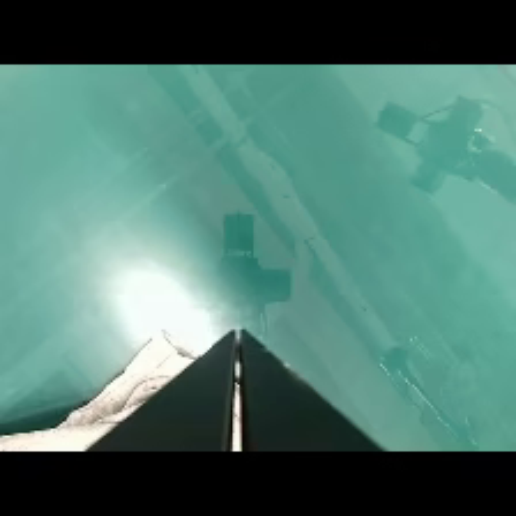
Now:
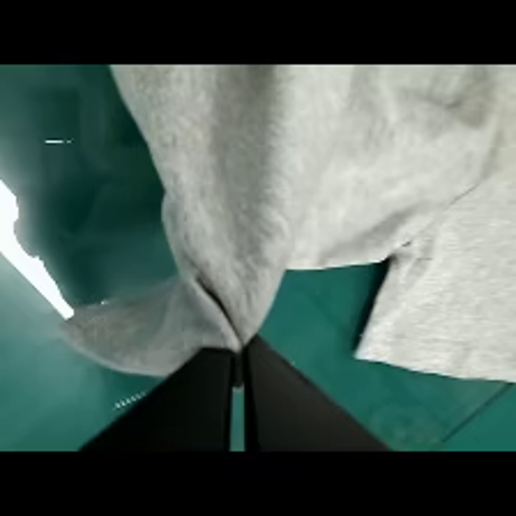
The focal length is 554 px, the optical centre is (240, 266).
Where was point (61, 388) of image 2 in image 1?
out of view
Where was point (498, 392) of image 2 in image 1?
out of view
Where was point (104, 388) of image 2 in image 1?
out of view
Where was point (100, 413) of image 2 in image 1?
out of view
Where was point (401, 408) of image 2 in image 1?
out of view
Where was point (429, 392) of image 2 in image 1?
out of view
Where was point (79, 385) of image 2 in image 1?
out of view
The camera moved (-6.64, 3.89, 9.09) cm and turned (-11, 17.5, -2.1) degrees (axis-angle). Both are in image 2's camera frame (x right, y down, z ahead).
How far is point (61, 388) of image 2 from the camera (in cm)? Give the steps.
Match in image 1: out of view, so can't triangulate
Estimated depth ≈ 30.5 cm
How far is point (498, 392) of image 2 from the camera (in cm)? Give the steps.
Match in image 1: out of view, so can't triangulate
Estimated depth ≈ 43.8 cm
